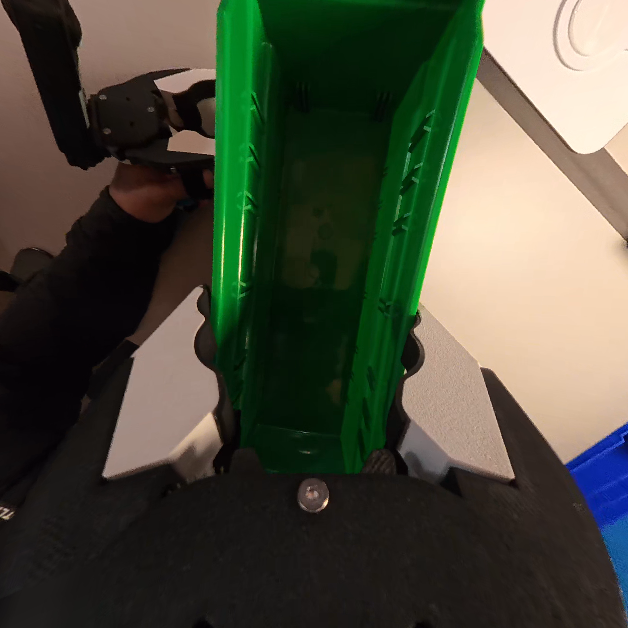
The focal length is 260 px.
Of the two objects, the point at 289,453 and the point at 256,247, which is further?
the point at 289,453

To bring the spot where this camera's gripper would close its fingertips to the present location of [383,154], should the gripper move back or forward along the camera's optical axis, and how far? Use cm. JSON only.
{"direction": "forward", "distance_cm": 3.0}

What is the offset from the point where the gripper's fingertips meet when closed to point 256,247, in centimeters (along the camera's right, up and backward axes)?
(-3.3, 2.6, -0.6)

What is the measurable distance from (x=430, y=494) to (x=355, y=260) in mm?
164

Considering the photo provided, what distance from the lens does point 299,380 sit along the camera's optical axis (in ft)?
0.718

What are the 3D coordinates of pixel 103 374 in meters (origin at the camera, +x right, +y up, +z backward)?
(-0.453, -0.130, -0.566)

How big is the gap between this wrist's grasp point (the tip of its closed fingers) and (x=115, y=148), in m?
0.222

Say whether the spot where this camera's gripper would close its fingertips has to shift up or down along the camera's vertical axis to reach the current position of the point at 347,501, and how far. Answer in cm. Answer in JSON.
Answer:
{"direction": "down", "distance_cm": 5.0}

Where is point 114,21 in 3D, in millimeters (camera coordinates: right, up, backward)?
(-216, 317, -285)

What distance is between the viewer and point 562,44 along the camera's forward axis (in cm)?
28.9

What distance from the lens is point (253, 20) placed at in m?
0.119

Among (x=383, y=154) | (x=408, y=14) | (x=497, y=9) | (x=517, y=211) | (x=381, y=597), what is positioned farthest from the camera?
(x=517, y=211)

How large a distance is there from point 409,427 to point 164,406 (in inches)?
2.56

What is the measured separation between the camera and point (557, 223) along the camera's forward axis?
36.4 centimetres

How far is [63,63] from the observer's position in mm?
178

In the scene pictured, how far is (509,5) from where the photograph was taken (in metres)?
0.280

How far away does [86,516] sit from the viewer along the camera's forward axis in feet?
0.164

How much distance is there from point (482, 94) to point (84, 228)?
481 millimetres

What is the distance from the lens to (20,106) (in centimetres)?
31.3

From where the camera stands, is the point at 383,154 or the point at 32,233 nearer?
the point at 383,154

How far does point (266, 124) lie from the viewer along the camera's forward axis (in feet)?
0.489

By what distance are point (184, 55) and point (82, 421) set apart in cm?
40.2

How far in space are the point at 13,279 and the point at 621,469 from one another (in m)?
1.236

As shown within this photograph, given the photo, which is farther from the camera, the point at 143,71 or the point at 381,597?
the point at 143,71

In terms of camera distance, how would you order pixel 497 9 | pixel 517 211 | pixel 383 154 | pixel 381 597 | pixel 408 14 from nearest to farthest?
1. pixel 381 597
2. pixel 408 14
3. pixel 383 154
4. pixel 497 9
5. pixel 517 211

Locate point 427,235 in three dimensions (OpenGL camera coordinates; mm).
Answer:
(49, 34, -113)

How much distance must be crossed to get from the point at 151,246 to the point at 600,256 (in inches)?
24.39
